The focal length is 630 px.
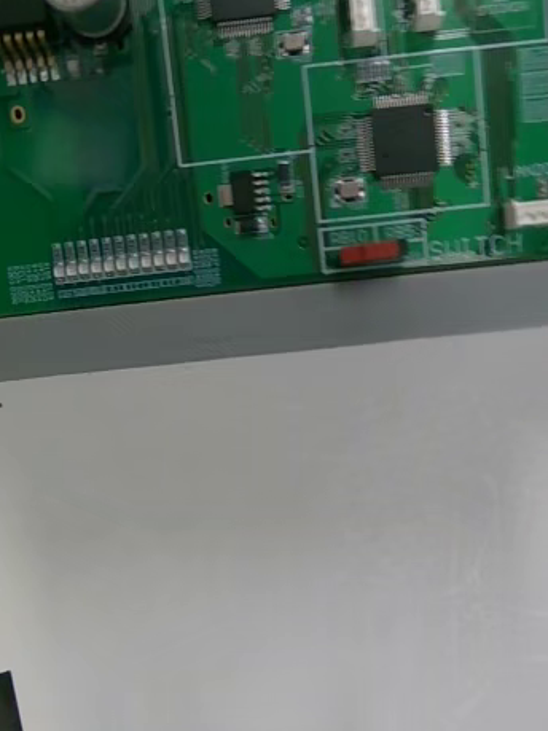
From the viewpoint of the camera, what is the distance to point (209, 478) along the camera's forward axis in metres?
0.247

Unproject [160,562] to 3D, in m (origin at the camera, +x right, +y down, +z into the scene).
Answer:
(-0.046, 0.080, 0.252)

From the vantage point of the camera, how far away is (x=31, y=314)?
102 mm

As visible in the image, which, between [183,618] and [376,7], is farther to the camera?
[183,618]

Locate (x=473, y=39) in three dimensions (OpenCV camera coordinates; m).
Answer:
(0.030, -0.048, 0.093)

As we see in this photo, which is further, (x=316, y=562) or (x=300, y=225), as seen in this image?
(x=316, y=562)

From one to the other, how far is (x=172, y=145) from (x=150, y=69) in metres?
0.012

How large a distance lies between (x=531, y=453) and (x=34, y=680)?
22.4cm

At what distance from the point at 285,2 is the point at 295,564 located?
204 millimetres

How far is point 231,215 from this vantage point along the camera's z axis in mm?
98

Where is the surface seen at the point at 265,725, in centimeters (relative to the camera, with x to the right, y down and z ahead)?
(-0.4, 15.0, 25.4)

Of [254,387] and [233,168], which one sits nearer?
[233,168]

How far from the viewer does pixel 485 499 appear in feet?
0.788

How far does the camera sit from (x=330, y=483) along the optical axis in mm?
244

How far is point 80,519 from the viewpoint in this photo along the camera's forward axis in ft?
0.828

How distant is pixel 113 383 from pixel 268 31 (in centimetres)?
17.3

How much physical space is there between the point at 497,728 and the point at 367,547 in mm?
95

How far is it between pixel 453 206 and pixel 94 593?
8.73 inches

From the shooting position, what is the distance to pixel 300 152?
96mm

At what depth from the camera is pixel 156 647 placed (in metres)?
0.255

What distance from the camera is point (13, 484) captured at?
0.829 feet
